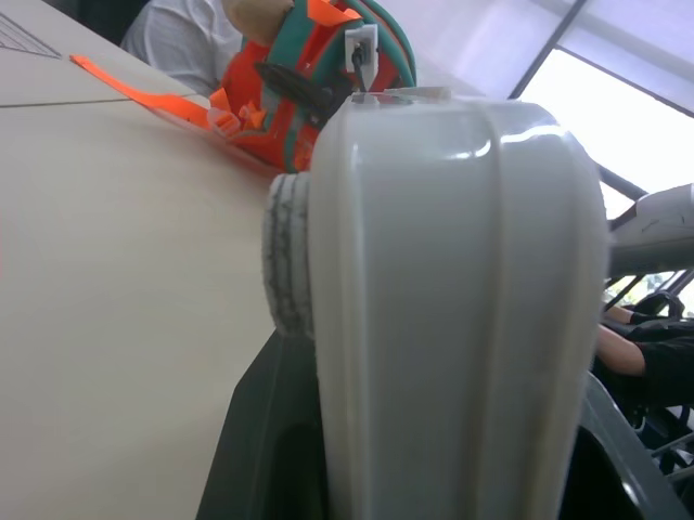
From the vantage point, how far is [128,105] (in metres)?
0.404

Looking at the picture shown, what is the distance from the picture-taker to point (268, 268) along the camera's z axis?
0.209ft

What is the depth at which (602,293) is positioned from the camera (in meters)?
0.060

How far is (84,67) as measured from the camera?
416mm

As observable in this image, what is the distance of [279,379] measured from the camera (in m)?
0.065

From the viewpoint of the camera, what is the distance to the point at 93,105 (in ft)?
1.202
